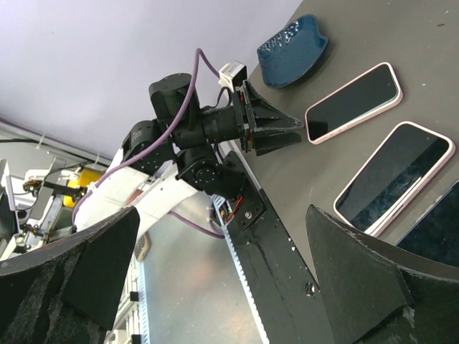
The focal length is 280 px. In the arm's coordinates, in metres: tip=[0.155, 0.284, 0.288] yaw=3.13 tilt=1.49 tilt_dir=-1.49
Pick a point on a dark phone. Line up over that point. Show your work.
Dark phone: at (432, 239)
Where the gripper would land: (415, 283)
Error right in the picture ≈ 0.034 m
Error up in the picture ≈ 0.039 m
Picture right, in the arm's axes = (cos(yaw), sin(yaw)) = (cos(3.13), sin(3.13)) = (-1.000, 0.012)
Picture up, in the arm's axes = (-sin(yaw), cos(yaw)) = (-0.012, -1.000)
Move = error right × picture right + error up × picture up = 0.034 × (-1.000, 0.012) + 0.039 × (-0.012, -1.000) = (-0.034, -0.039) m
Target = tip + move = (0.155, 0.284) + (-0.034, -0.039) = (0.121, 0.245) m
Distance to move = √((-0.034)² + (-0.039)²) = 0.052 m
Lined up before moving (within 0.02 m)? 0.052 ≥ 0.02, so no
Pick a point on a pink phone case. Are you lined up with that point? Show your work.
Pink phone case: at (397, 99)
Where the gripper would land: (415, 283)
Error right in the picture ≈ 0.060 m (measured in the arm's xy plane; from this camera angle, the point appears left of the landing spot)
Error up in the picture ≈ 0.228 m
Picture right, in the arm's axes = (cos(yaw), sin(yaw)) = (cos(3.13), sin(3.13)) = (-1.000, 0.012)
Picture up, in the arm's axes = (-sin(yaw), cos(yaw)) = (-0.012, -1.000)
Move = error right × picture right + error up × picture up = 0.060 × (-1.000, 0.012) + 0.228 × (-0.012, -1.000) = (-0.063, -0.227) m
Target = tip + move = (0.155, 0.284) + (-0.063, -0.227) = (0.092, 0.057) m
Distance to move = √((-0.063)² + (-0.227)²) = 0.236 m
Lined up (within 0.02 m)? 0.236 ≥ 0.02, so no
